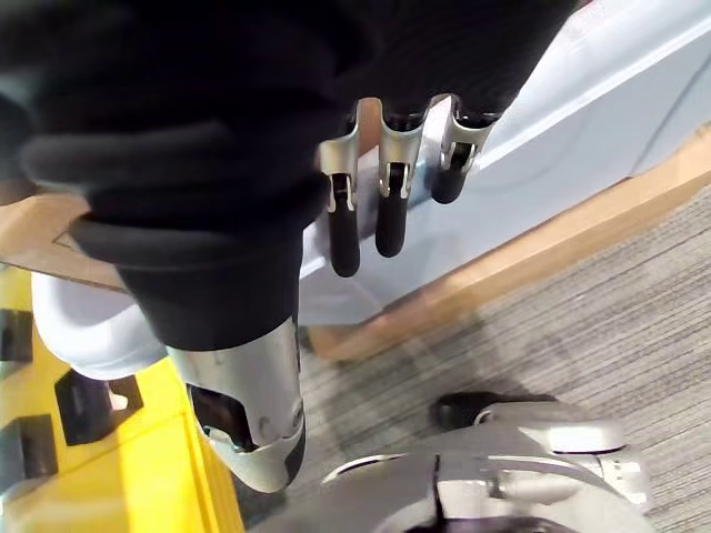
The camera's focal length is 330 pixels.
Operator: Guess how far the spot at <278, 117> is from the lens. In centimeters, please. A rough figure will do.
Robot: The spot at <278, 117> sits 5 cm from the camera.
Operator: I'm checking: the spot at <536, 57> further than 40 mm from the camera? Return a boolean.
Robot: true
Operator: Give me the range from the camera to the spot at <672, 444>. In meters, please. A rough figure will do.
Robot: The camera is separated from the spot at <672, 444> by 0.46 m.
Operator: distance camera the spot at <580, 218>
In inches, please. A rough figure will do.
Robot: The range from the camera to the spot at <580, 218> is 16 in.
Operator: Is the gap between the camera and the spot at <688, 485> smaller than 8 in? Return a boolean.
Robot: false
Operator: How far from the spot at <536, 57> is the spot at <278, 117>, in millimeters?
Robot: The direct distance between the spot at <278, 117> and the spot at <536, 57> works out to 58 mm.
